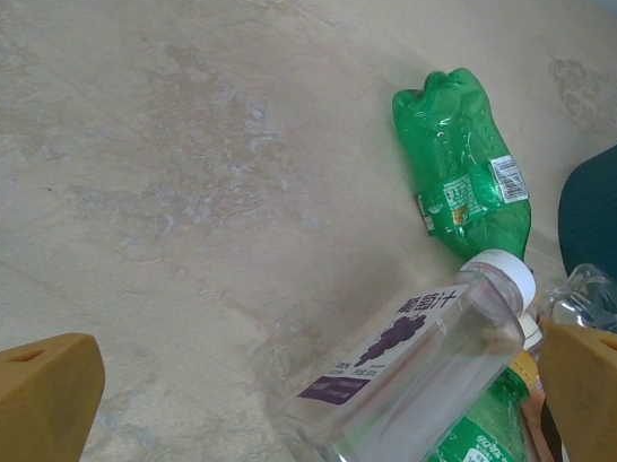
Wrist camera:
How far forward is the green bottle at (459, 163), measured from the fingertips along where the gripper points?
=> For the fingertips to be even with the green bottle at (459, 163), the arm must advance 0.19 meters.
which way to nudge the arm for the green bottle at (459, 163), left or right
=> Measured against the claw, the green bottle at (459, 163) lies right.
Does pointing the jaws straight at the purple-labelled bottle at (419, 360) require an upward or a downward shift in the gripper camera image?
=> In the camera picture, the vertical way to aim at the purple-labelled bottle at (419, 360) is down.
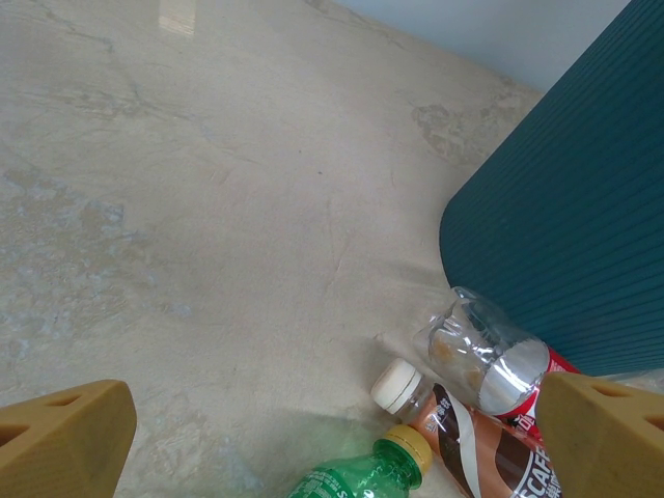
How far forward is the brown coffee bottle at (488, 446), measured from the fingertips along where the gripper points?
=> For the fingertips to be even with the brown coffee bottle at (488, 446), the arm must advance 0.09 meters.
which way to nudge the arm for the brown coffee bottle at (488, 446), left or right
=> Measured against the claw, the brown coffee bottle at (488, 446) lies right.
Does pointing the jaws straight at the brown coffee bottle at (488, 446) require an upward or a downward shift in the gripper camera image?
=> In the camera picture, the vertical way to aim at the brown coffee bottle at (488, 446) is down.
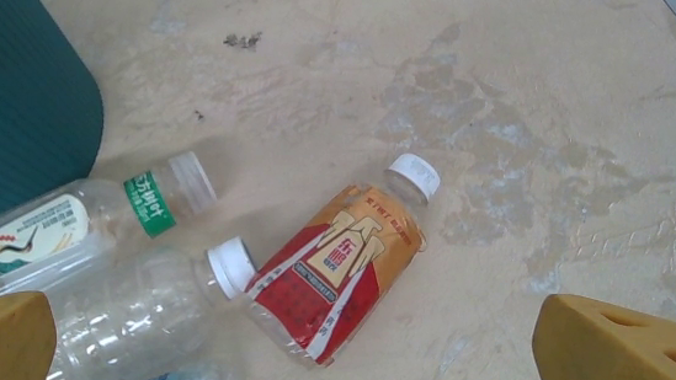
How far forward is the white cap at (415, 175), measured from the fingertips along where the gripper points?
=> For the fingertips to be even with the white cap at (415, 175), the arm must advance 0.18 meters.
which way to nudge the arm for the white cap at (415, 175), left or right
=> Measured against the claw, the white cap at (415, 175) lies right.
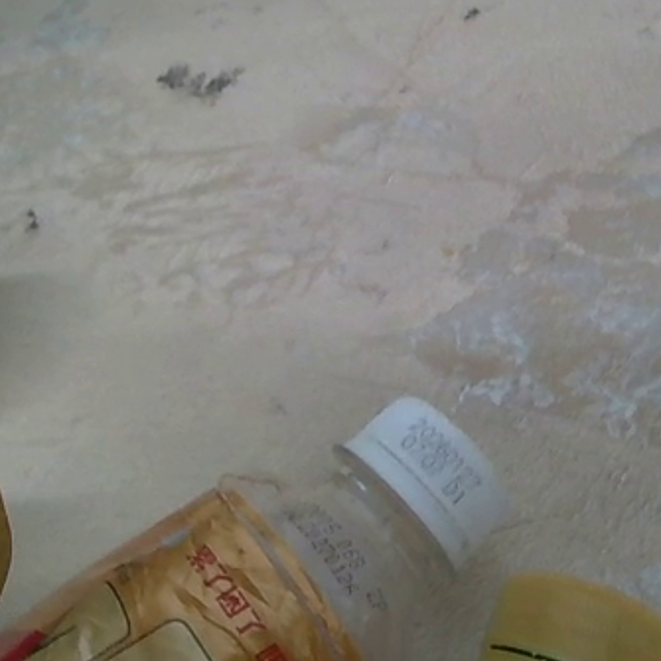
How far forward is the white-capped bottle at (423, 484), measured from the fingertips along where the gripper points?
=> For the fingertips to be even with the white-capped bottle at (423, 484), the arm must advance 0.03 meters.
